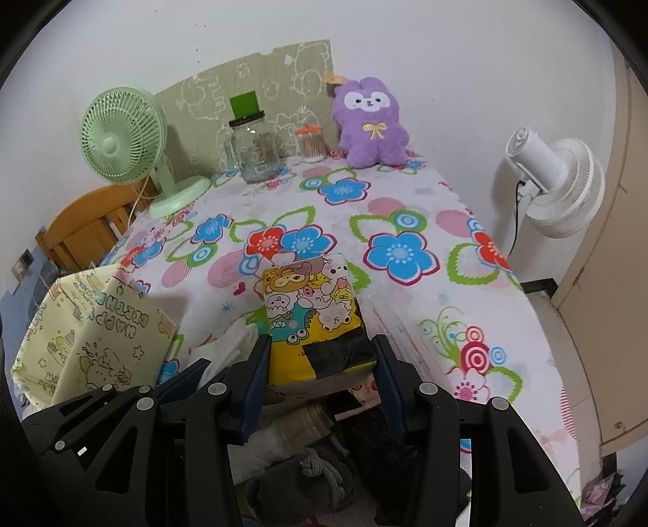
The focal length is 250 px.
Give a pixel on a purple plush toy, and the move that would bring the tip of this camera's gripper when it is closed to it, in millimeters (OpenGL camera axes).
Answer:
(373,122), offset (94, 324, -262)

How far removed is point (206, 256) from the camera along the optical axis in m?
0.319

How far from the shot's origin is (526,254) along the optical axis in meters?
0.781

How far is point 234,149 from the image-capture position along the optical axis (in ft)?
1.374

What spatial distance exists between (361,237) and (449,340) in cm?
15.8

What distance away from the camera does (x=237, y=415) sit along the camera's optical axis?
69mm

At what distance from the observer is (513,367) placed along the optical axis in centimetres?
14.7

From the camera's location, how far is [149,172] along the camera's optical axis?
1.263 feet

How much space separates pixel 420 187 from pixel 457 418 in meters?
0.372

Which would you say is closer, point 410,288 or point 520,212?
point 410,288

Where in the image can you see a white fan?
[559,187]

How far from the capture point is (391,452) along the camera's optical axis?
113mm

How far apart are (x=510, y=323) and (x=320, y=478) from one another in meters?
0.197

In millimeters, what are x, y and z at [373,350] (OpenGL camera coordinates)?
(23, -32, -105)

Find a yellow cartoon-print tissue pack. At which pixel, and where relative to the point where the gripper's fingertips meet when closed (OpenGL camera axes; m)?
(314, 320), offset (-0.005, 0.016, 0.010)

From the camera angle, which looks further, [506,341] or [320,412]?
[506,341]

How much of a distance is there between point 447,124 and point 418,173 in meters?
0.256

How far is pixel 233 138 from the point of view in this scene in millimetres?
406

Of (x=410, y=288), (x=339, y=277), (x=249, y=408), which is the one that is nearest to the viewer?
(x=249, y=408)

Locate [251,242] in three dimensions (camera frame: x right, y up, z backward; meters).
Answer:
(-0.093, 0.047, -0.320)
